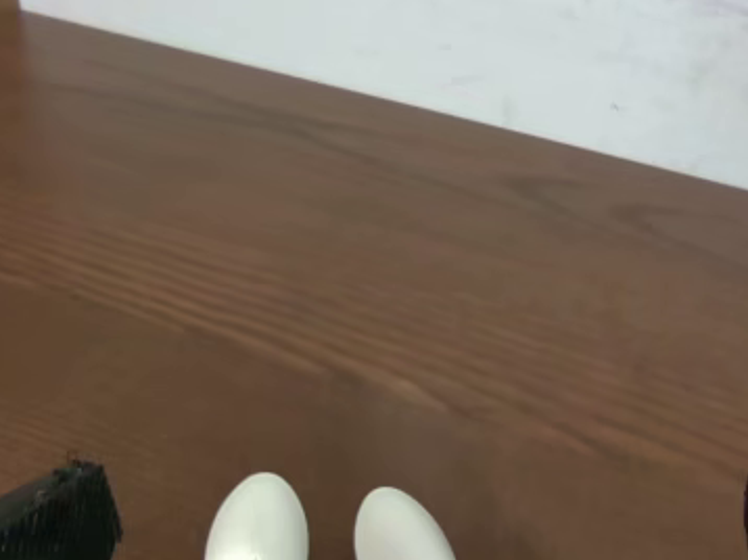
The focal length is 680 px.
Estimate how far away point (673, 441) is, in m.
0.335
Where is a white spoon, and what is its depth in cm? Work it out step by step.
Location: (258, 531)
Edges: (205, 553), (306, 553)
Apparent size = 306 - 205 = 101 px
Actual size ~ 3.7 cm
Depth = focal length * actual size / apparent size = 680 * 3.7 / 101 = 24.9 cm
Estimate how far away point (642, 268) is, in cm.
46.0
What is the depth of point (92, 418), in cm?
29.3
